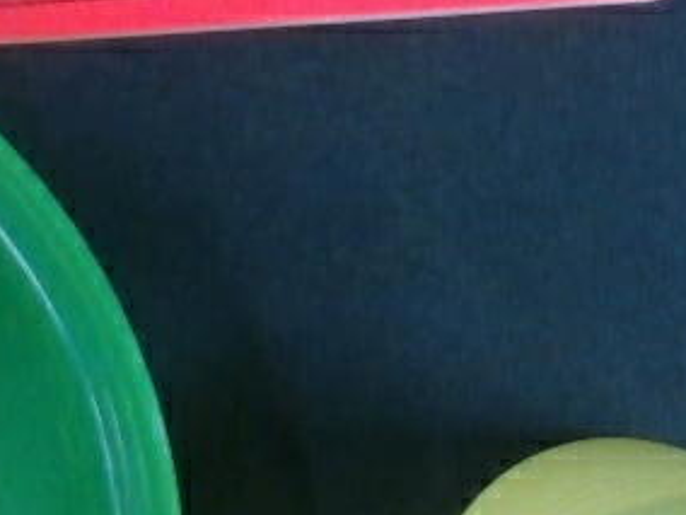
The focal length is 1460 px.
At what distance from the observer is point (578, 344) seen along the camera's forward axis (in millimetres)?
233

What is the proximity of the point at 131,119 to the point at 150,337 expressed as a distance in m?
0.034

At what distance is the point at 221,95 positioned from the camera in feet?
0.746

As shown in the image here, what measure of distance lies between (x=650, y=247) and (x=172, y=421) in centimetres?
7.9

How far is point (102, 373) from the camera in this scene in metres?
0.218

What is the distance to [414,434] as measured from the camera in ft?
0.765

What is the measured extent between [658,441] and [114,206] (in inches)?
3.63

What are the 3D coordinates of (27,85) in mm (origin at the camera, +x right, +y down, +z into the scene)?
(-49, -27, 226)

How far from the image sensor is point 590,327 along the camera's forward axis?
0.762 feet

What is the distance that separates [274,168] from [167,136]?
0.057 ft

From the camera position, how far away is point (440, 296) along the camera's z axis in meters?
0.231

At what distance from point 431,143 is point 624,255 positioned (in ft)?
0.114

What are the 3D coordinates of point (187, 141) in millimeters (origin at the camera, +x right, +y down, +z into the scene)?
(-24, -18, 228)

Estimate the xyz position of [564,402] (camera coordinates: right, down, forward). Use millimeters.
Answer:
(34, 22, 233)

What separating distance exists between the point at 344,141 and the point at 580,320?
4.6 cm

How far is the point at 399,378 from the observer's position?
23.2cm

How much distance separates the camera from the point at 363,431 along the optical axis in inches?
9.17

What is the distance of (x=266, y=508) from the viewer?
234 mm
